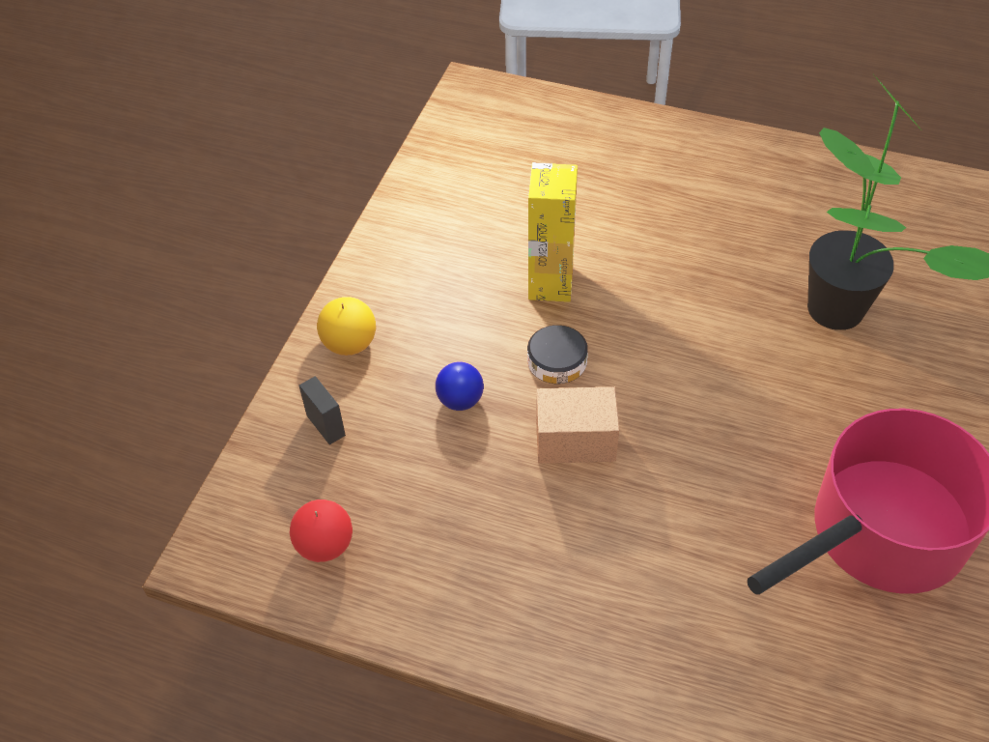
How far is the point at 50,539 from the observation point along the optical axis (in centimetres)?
247.9

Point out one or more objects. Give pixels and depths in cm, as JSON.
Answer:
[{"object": "pot", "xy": [900, 499], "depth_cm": 149.0}, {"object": "ball", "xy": [459, 385], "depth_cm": 154.7}]

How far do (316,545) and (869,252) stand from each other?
841 mm

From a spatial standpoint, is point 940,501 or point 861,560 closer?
point 861,560

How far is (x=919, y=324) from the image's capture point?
1673 millimetres

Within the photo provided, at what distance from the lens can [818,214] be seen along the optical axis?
181.4cm

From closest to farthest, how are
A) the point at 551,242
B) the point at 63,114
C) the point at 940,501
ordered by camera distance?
the point at 940,501
the point at 551,242
the point at 63,114

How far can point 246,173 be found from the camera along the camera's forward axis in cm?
316.9

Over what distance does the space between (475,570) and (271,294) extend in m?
1.607

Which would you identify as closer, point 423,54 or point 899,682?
point 899,682

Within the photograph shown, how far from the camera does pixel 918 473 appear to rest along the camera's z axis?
1513 millimetres

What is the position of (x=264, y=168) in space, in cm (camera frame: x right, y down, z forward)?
(-63.4, -55.7, 317.9)

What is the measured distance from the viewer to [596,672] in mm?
1360

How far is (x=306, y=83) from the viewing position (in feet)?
11.155

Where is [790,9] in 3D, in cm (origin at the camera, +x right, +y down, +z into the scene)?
(91.4, -111.7, 356.9)

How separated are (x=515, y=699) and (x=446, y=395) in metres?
0.417

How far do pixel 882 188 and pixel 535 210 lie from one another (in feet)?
2.071

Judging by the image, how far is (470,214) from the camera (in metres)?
1.831
